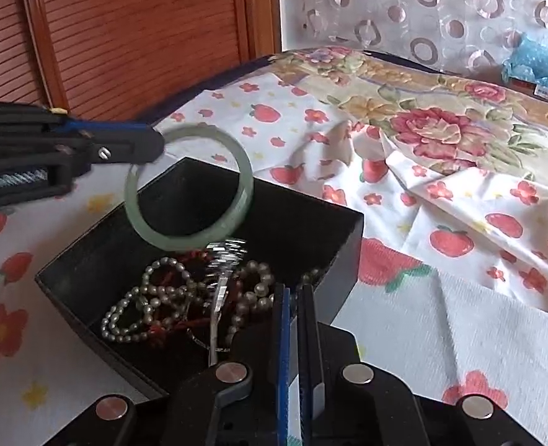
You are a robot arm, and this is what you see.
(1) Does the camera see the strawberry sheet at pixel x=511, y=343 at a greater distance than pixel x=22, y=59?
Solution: Nope
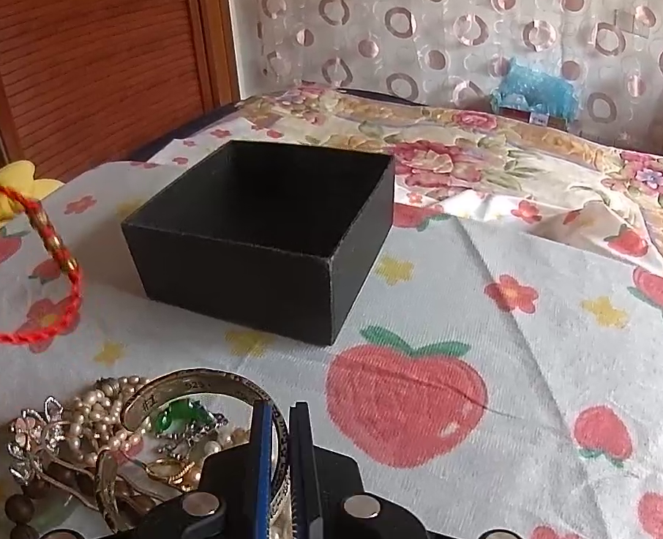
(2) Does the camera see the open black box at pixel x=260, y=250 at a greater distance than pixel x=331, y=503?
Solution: Yep
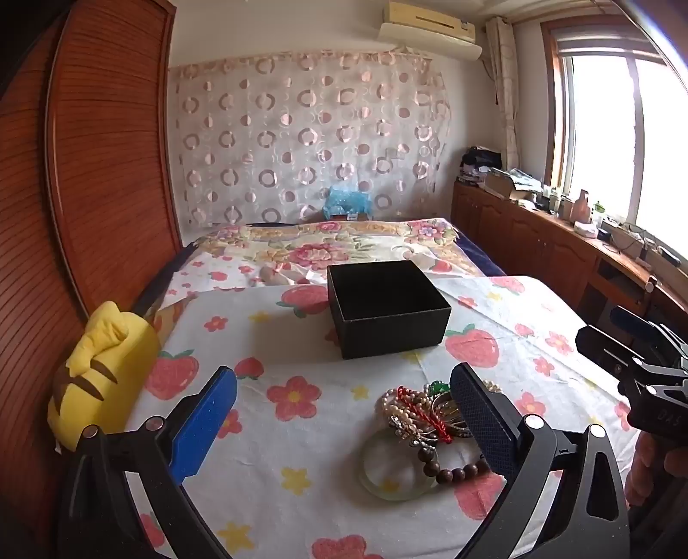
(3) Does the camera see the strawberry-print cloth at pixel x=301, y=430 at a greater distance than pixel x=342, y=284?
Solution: Nope
